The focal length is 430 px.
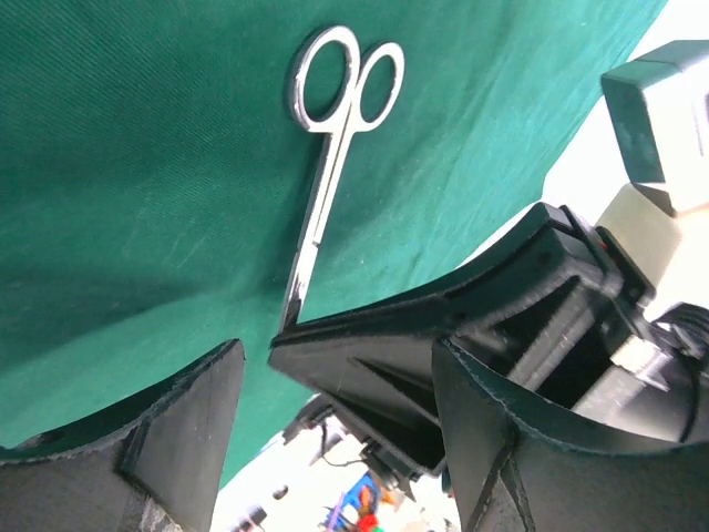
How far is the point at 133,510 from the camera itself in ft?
0.239

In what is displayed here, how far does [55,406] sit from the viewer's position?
0.447ft

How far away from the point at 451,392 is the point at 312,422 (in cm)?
41.3

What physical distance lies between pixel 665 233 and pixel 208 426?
14.0 centimetres

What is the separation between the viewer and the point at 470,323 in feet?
0.438

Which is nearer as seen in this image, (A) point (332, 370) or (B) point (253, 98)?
(B) point (253, 98)

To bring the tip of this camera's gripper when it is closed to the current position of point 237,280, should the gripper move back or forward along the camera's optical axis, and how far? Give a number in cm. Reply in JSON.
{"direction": "forward", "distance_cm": 1.9}

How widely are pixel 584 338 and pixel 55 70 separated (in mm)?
141

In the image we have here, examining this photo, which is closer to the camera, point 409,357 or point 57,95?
point 57,95

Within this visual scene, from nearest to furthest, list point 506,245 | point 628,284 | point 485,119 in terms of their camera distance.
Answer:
point 628,284 → point 506,245 → point 485,119

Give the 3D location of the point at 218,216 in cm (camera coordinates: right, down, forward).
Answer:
(-4.4, -1.6, 13.2)

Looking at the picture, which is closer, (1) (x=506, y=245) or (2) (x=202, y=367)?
(2) (x=202, y=367)

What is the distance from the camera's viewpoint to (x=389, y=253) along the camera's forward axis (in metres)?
0.294

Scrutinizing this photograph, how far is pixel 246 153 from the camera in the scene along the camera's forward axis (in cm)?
12.1

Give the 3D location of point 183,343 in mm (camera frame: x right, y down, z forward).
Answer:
(-70, 29, 170)

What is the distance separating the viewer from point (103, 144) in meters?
0.088

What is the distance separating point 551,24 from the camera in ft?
0.716

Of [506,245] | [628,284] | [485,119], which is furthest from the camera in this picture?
[485,119]

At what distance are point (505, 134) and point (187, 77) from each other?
25.4cm

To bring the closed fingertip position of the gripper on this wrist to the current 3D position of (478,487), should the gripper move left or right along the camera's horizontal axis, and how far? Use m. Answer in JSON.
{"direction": "right", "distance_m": 0.034}

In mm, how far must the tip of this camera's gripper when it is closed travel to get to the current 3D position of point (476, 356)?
46

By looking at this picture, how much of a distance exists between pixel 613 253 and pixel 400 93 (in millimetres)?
93

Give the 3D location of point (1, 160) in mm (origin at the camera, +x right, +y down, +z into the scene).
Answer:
(-64, -19, 76)

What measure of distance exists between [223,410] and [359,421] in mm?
66

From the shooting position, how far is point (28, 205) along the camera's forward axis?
0.085 m

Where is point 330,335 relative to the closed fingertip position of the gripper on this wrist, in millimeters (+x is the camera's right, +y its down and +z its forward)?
(-4, 0, 16)

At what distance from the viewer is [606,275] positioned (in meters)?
0.119
